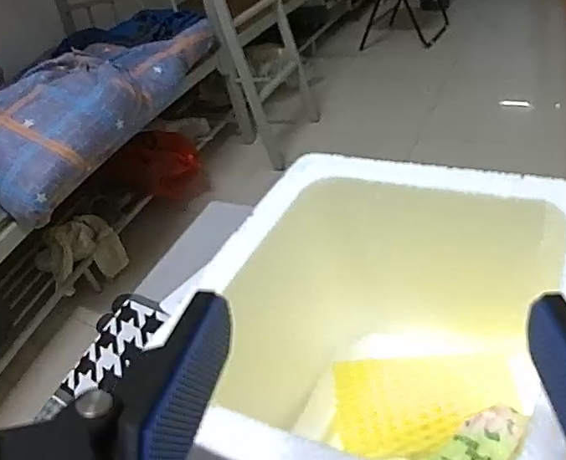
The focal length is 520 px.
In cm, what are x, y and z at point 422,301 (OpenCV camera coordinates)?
(8.3, 4.5, 30.2)

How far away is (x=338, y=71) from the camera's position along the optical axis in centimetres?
262.5

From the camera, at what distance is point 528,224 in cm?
23.1

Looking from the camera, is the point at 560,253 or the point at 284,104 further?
the point at 284,104

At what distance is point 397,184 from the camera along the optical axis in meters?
0.260

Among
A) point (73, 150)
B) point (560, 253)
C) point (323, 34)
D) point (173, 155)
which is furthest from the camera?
point (323, 34)

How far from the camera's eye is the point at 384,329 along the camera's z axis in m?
0.333

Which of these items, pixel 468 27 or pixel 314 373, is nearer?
pixel 314 373

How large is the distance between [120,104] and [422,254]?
1.237 meters

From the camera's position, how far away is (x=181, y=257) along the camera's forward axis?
518mm

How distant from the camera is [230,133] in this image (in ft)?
7.683

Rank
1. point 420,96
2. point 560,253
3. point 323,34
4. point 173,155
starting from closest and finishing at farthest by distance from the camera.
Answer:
point 560,253
point 173,155
point 420,96
point 323,34

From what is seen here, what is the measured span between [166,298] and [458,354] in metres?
0.281

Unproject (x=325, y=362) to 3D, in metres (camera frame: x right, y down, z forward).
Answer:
(0.025, 0.085, 0.321)

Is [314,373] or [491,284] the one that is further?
[314,373]

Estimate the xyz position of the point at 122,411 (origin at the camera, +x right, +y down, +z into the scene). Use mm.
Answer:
(-30, 33, 86)

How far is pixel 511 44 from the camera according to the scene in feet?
7.974

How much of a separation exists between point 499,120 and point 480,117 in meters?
0.084

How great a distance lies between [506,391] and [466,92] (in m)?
2.112

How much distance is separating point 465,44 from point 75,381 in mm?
2686

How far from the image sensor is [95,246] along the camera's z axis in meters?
1.658

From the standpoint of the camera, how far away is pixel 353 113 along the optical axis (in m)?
2.226

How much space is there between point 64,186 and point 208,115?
120.1 cm
